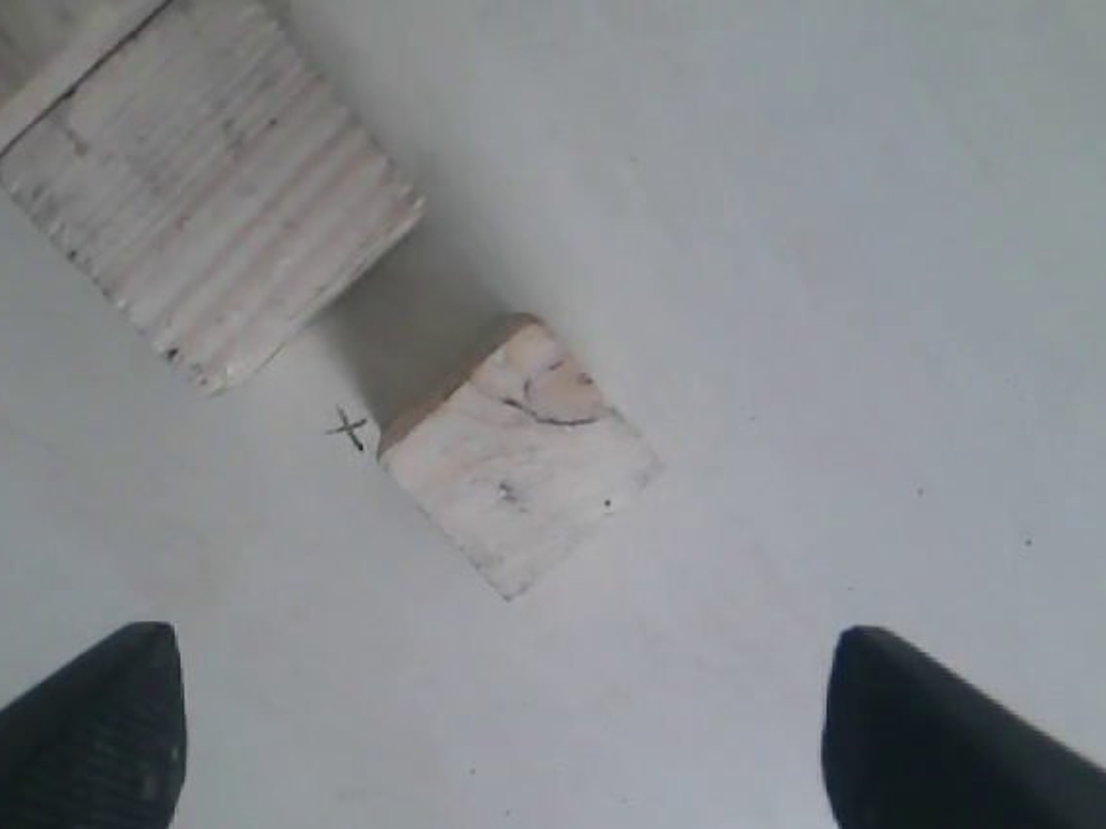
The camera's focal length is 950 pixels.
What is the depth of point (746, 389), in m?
0.217
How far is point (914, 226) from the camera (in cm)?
21.5
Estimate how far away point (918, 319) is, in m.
0.218
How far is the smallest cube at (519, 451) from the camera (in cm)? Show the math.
Actual size: about 3.9 cm
Opposite edges: (437, 525), (597, 384)
Size in pixels = sqrt((597 - 437)^2 + (525 - 384)^2) = 213 px
Depth = focal length * actual size / size in pixels = 950 * 3.9 / 213 = 17.4 cm
